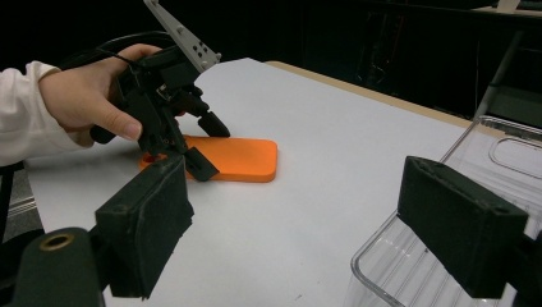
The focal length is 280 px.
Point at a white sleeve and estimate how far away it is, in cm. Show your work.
Position in the image: (35, 137)
Endpoints: (27, 64), (46, 154)
Size in the image = √((46 − 27)² + (154 − 64)²) = 92 px
Physical size ≈ 8.8 cm
Depth = focal length × physical size ÷ size in the image = 280 × 8.8 ÷ 92 = 26.8 cm
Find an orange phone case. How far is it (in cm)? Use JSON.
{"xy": [242, 156], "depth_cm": 31.9}
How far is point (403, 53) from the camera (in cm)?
186.6
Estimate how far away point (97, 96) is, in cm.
25.6
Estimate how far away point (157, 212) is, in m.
0.072
